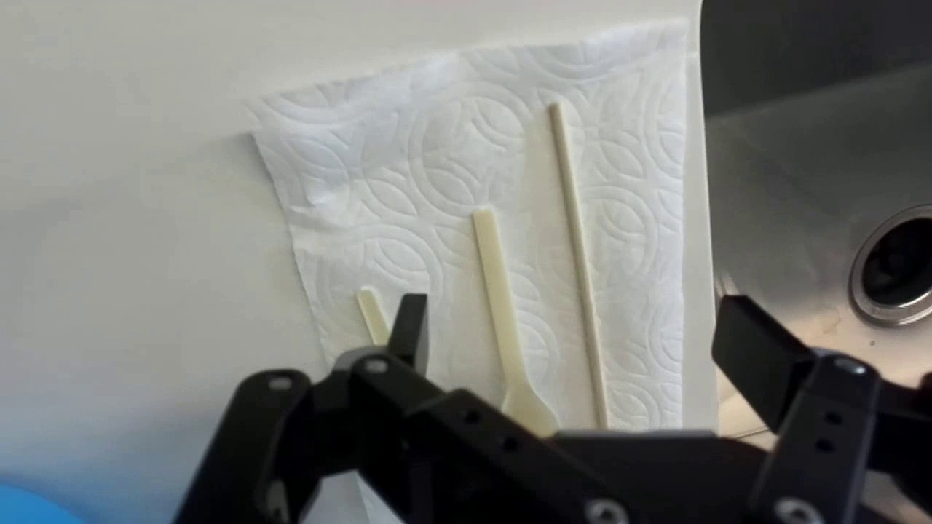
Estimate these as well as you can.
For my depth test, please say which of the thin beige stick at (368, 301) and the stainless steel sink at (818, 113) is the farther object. the stainless steel sink
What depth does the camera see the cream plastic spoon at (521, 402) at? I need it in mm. approx. 280 millimeters
